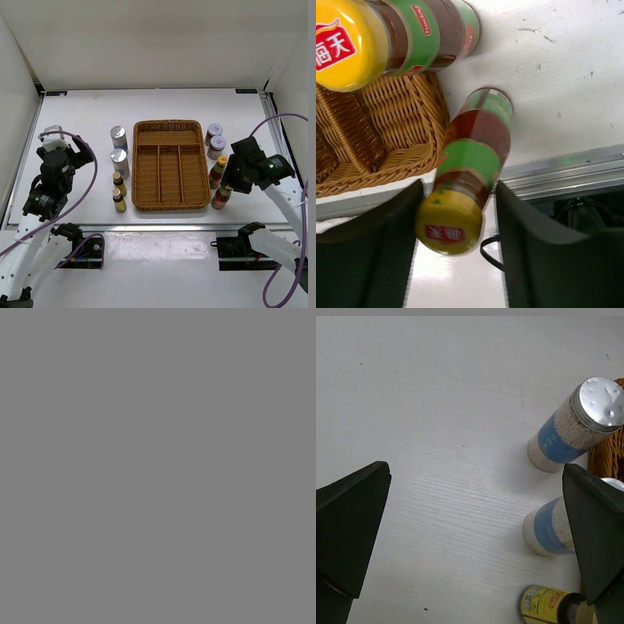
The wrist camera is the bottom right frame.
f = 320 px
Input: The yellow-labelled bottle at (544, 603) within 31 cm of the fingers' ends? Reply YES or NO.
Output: YES
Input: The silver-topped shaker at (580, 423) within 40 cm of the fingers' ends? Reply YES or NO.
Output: YES
